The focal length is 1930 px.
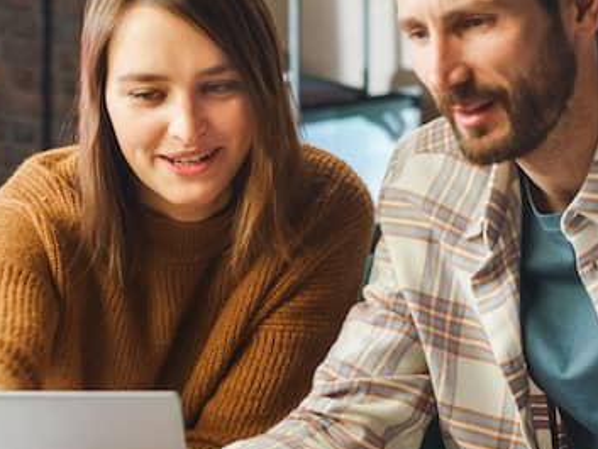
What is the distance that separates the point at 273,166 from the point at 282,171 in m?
0.01

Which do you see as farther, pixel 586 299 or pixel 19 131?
pixel 19 131

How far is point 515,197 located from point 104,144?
52 centimetres

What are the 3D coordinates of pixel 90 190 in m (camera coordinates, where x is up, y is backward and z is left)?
(0.04, -2.18, 0.24)

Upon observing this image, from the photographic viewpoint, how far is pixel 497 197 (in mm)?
1898

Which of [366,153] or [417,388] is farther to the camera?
[366,153]

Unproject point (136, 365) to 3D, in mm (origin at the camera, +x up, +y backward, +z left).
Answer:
(-159, -2178, 184)

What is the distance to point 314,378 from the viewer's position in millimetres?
2043

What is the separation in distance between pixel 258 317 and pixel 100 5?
0.40 m

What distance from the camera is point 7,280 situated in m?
2.12

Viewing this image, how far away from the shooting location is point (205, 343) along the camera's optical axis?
217cm

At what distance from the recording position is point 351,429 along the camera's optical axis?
1.89 meters

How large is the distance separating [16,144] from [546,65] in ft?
11.8

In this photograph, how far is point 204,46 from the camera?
2122 millimetres

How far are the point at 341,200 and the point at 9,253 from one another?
0.38 metres

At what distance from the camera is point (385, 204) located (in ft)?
6.60

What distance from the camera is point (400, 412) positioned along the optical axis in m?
1.93

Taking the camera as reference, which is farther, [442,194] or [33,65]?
[33,65]

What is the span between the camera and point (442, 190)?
1.96m

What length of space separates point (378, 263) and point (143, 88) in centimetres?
34

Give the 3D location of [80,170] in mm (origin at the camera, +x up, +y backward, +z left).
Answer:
(62, -2203, 250)
